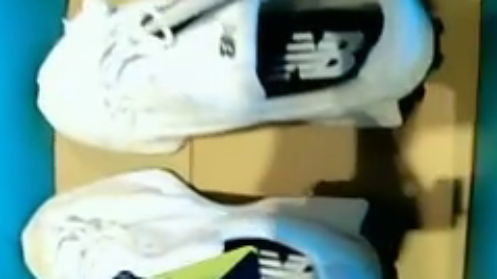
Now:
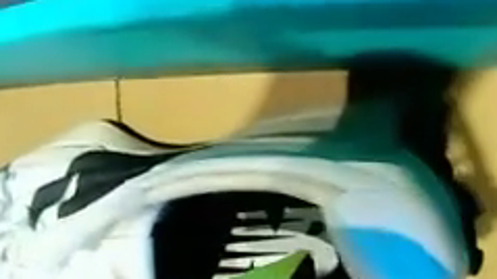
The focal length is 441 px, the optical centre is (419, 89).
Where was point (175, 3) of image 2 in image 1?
out of view
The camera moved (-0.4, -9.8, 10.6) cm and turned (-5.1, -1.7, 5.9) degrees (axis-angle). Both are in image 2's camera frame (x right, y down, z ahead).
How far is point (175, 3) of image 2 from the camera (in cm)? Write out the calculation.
Same point in image 1: out of view, so can't triangulate
Depth ~ 6.8 cm
